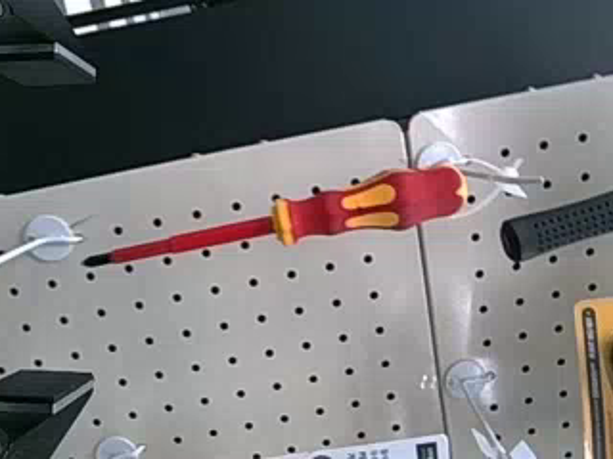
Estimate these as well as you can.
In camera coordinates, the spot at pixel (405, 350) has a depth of 329 millimeters.
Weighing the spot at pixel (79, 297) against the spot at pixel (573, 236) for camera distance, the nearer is the spot at pixel (573, 236).
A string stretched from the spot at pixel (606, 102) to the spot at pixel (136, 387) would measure 412 millimeters.
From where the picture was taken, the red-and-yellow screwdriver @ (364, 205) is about 208 millimeters away.
